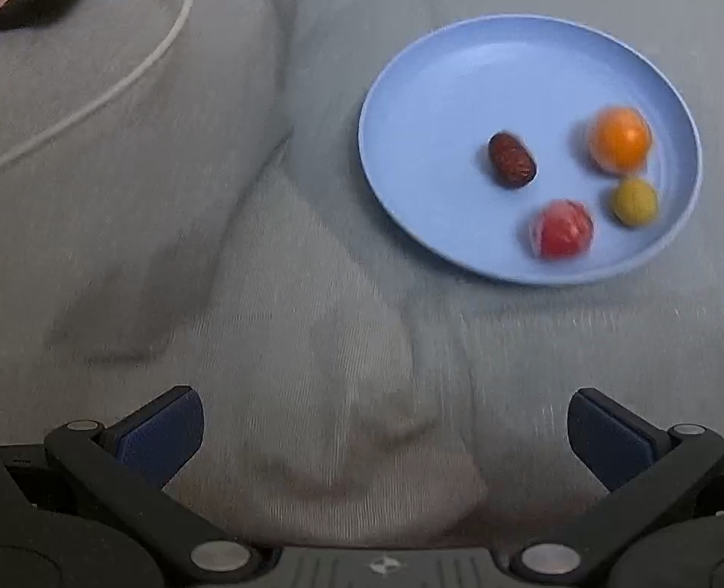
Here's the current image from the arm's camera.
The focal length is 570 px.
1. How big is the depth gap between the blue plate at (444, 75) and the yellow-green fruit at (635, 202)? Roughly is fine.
The blue plate at (444, 75) sits 7 cm further back.
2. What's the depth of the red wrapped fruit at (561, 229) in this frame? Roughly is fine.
Depth: 26 cm.
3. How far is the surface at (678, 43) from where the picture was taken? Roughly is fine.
Roughly 33 cm from the viewpoint.
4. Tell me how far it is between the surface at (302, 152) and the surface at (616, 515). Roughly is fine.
About 30 cm, straight-line.
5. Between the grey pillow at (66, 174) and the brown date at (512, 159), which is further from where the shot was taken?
Farther: the brown date
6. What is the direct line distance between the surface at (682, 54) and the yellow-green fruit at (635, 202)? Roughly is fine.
I get 16 cm.
